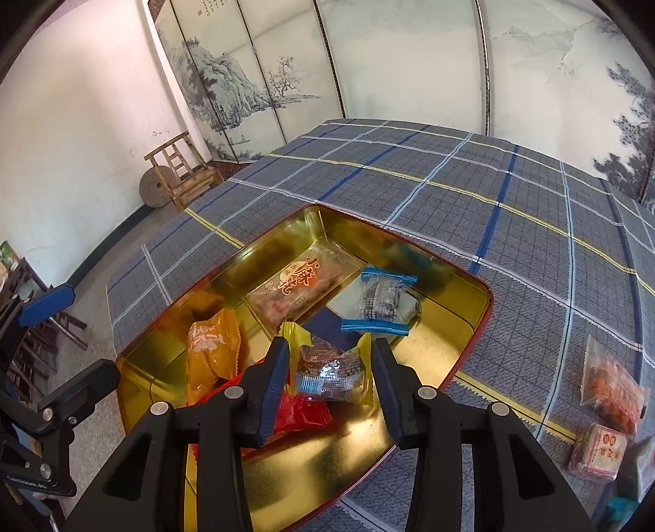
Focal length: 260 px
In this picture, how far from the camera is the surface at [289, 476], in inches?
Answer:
4.7 in
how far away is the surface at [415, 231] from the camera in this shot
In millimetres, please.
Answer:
249 mm
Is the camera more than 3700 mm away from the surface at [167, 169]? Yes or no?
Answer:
no
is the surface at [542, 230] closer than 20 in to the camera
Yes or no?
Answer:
yes
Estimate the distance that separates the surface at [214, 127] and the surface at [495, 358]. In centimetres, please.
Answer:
188.2 cm
